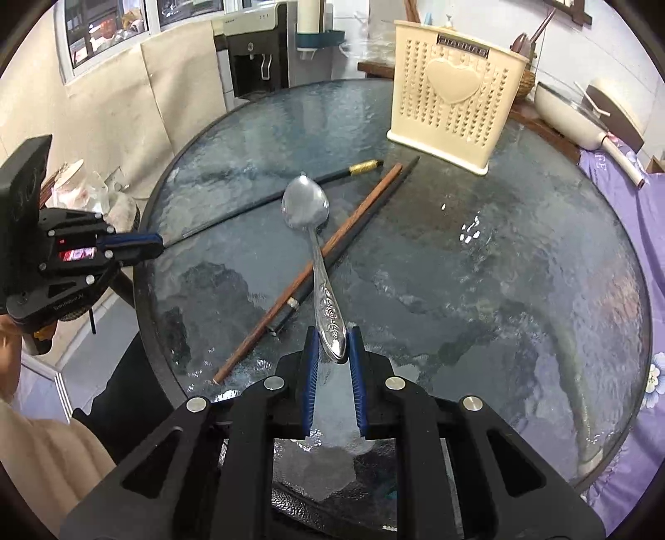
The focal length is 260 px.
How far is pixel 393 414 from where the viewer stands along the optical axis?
6.8 cm

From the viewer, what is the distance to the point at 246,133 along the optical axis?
0.310 m

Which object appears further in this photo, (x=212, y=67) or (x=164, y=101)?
(x=212, y=67)

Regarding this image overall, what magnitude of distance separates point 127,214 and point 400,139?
0.509 meters

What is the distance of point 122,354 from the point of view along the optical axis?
74.9 centimetres

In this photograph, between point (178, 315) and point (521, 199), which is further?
point (521, 199)

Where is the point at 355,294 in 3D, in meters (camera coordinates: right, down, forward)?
(0.015, 0.017, 0.165)

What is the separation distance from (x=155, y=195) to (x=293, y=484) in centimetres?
30.0

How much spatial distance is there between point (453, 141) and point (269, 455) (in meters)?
0.316

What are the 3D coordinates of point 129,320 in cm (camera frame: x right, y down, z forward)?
(-87.6, 22.9, 83.8)

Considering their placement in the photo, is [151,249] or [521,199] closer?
[151,249]

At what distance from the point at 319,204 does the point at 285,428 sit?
0.165m

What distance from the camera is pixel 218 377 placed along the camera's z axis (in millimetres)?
129

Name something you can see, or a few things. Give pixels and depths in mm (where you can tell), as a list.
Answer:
- metal spoon (308, 208): 194 mm
- brown chopstick (331, 243): 182 mm
- holder (453, 108): 214 mm
- white pan (582, 121)

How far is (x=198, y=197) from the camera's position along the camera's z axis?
0.228 meters

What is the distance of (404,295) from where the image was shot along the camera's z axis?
16.4cm

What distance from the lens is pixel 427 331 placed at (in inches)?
5.87

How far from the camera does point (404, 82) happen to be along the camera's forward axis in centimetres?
22.1
